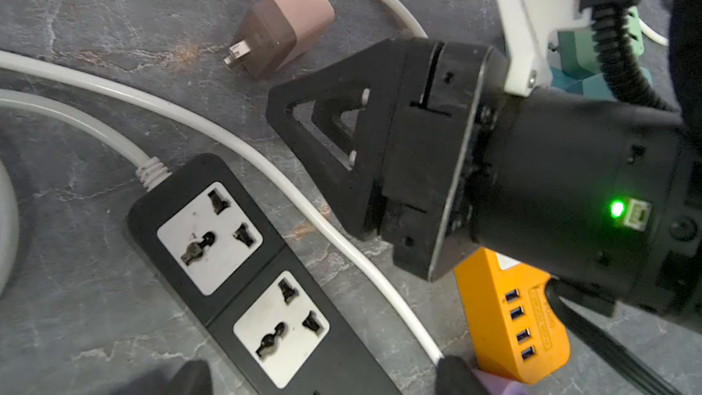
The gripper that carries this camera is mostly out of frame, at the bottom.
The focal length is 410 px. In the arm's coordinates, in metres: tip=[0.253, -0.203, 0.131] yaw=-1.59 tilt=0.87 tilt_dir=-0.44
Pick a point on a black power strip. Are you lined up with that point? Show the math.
Black power strip: pixel (268, 329)
Going straight down, the gripper lands at: (216, 344)
Gap right in the image ≈ 0.022 m
Gap up in the image ≈ 0.004 m
Image right, in the arm's axes = (cos(yaw), sin(yaw)) = (cos(-1.59), sin(-1.59)) = (-0.019, -1.000)
Image up, in the arm's axes = (-sin(yaw), cos(yaw)) = (1.000, -0.019)
Move = gap right × image right + gap up × image up = 0.022 × (-0.019, -1.000) + 0.004 × (1.000, -0.019) = (0.004, -0.022) m
Goal = tip + move = (0.253, -0.203) + (0.004, -0.022) = (0.257, -0.225) m
Distance to move = √(0.004² + (-0.022)²) = 0.022 m
Lined up (within 0.02 m)? 0.022 ≥ 0.02, so no
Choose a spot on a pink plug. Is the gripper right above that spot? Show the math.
Pink plug: pixel (284, 31)
Going straight down, the gripper lands at: (216, 344)
Gap right in the image ≈ 0.020 m
Gap up in the image ≈ 0.135 m
Image right, in the arm's axes = (cos(yaw), sin(yaw)) = (cos(-1.59), sin(-1.59)) = (-0.019, -1.000)
Image up, in the arm's axes = (-sin(yaw), cos(yaw)) = (1.000, -0.019)
Move = gap right × image right + gap up × image up = 0.020 × (-0.019, -1.000) + 0.135 × (1.000, -0.019) = (0.135, -0.023) m
Goal = tip + move = (0.253, -0.203) + (0.135, -0.023) = (0.388, -0.226) m
Distance to move = √(0.135² + (-0.023)²) = 0.137 m
Lined up (within 0.02 m)? 0.137 ≥ 0.02, so no
